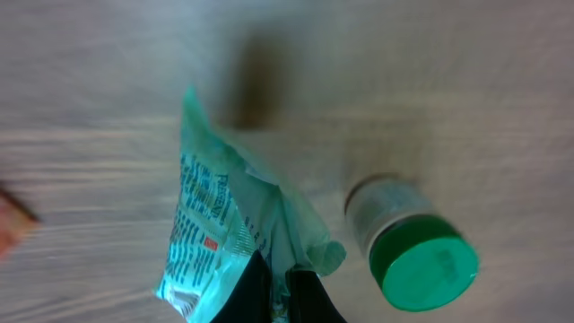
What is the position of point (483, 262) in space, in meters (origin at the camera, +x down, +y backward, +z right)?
(0.109, -0.308, 0.213)

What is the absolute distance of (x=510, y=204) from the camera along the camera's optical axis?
0.277 m

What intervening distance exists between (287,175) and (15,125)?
19.6 cm

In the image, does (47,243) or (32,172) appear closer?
(32,172)

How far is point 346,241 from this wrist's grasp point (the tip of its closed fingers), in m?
0.195

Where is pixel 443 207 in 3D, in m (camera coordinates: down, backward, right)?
(0.044, -0.270, 0.148)

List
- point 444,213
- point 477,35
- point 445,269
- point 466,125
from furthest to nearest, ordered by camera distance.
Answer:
point 444,213 > point 466,125 > point 477,35 > point 445,269

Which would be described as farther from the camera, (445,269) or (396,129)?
(396,129)

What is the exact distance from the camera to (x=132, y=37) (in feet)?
0.604

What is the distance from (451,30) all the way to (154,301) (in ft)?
1.128

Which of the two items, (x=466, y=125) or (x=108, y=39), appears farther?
(x=466, y=125)

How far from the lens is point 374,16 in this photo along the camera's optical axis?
7.64 inches

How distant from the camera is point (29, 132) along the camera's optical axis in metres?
0.202

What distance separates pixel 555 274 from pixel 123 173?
460 millimetres

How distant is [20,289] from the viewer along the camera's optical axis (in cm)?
25.8

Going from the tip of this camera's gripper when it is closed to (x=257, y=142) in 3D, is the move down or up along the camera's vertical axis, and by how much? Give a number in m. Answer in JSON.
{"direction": "up", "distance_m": 0.049}

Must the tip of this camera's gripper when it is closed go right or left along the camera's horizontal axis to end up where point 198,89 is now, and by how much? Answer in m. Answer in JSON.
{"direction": "left", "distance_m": 0.059}

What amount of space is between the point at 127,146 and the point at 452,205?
28.3 centimetres

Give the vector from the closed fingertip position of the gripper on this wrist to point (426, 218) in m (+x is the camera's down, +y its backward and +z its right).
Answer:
(0.003, -0.093, 0.093)

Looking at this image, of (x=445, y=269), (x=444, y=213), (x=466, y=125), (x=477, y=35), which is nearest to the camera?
(x=445, y=269)

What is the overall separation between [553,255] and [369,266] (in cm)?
26.1

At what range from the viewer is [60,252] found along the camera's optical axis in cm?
24.7

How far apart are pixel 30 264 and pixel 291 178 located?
238 mm

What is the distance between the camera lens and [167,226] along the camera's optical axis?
0.810ft

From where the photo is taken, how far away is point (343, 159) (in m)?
0.237

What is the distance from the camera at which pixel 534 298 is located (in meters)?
0.342

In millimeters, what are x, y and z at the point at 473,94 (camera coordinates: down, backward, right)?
(-51, -225, 148)
